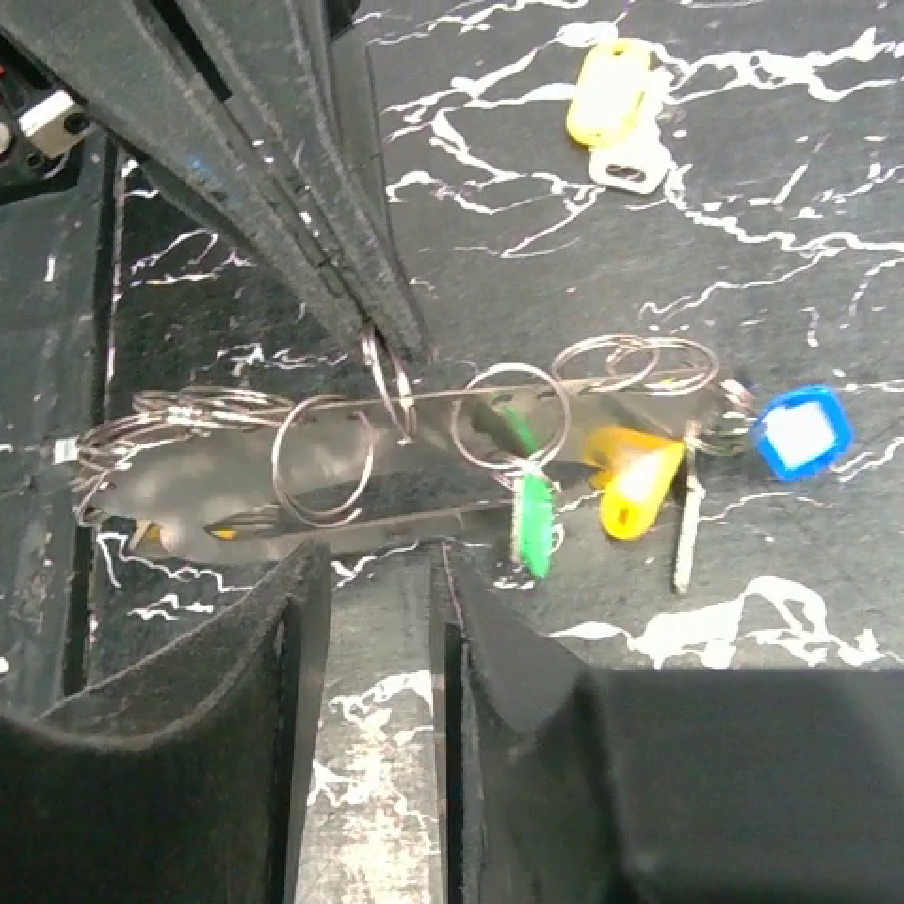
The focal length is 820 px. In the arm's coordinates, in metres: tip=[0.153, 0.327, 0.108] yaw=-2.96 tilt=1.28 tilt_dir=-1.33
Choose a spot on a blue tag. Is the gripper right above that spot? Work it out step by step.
Blue tag: at (801, 428)
Where the gripper would land: (450, 647)
Gap right in the picture ≈ 0.104 m
Gap up in the picture ≈ 0.055 m
Picture right, in the arm's axes = (cos(yaw), sin(yaw)) = (cos(-2.96), sin(-2.96)) = (-0.984, -0.181)
Picture up, in the arm's axes = (-sin(yaw), cos(yaw)) = (0.181, -0.984)
Move = gap right * picture right + gap up * picture up = 0.104 * (-0.984, -0.181) + 0.055 * (0.181, -0.984) = (-0.092, -0.073) m
Target = tip + move = (0.153, 0.327) + (-0.092, -0.073) = (0.061, 0.254) m
Distance to move = sqrt((-0.092)^2 + (-0.073)^2) = 0.117 m
Lined up (within 0.02 m)? 0.117 >= 0.02, so no
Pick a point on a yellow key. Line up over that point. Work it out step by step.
Yellow key: at (613, 80)
Where the gripper would land: (450, 647)
Gap right in the picture ≈ 0.065 m
Gap up in the picture ≈ 0.193 m
Picture right, in the arm's axes = (cos(yaw), sin(yaw)) = (cos(-2.96), sin(-2.96)) = (-0.984, -0.181)
Picture up, in the arm's axes = (-sin(yaw), cos(yaw)) = (0.181, -0.984)
Move = gap right * picture right + gap up * picture up = 0.065 * (-0.984, -0.181) + 0.193 * (0.181, -0.984) = (-0.029, -0.202) m
Target = tip + move = (0.153, 0.327) + (-0.029, -0.202) = (0.124, 0.125) m
Distance to move = sqrt((-0.029)^2 + (-0.202)^2) = 0.204 m
Lined up before the move (within 0.02 m)? 0.204 >= 0.02, so no
